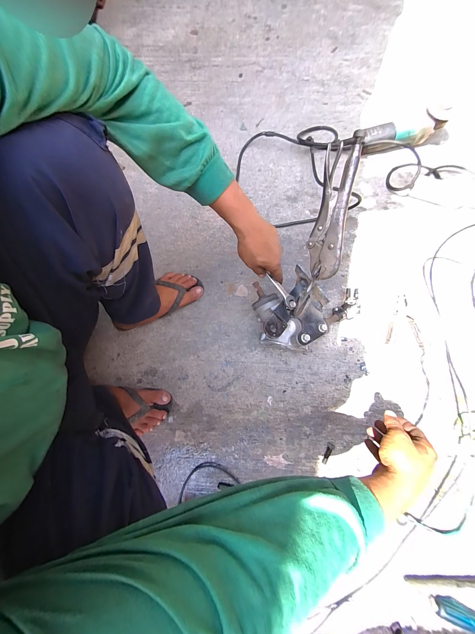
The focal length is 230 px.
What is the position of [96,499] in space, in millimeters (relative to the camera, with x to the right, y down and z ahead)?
(-136, 176, 222)

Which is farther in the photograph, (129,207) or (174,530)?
(129,207)

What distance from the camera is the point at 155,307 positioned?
0.518 metres

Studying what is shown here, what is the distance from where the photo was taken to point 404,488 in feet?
0.925

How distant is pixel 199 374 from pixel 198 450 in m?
0.174

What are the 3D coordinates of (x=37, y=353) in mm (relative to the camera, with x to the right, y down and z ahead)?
(-233, 42, 267)

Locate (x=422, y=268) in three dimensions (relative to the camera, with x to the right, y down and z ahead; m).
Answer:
(0.513, -0.135, 0.635)

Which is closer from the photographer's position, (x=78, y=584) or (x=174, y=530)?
(x=78, y=584)

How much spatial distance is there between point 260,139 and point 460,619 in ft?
4.154

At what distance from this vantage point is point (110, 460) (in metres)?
0.257

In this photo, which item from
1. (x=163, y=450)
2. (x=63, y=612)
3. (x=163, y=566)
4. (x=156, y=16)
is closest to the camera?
(x=63, y=612)

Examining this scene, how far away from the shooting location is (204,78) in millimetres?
835

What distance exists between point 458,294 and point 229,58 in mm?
1126

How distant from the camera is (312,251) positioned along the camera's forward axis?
1.382 feet

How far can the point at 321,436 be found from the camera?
54.4 cm

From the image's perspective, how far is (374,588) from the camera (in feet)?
1.574

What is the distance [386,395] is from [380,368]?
0.063 meters

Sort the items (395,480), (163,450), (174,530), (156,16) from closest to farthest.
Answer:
(174,530) < (395,480) < (163,450) < (156,16)

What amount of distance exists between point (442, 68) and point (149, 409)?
1.987 metres

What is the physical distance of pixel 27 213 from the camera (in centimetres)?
18.7

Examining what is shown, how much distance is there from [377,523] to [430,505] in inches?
16.50

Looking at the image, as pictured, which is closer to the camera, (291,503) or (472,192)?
(291,503)

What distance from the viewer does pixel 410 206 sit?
68.3 cm
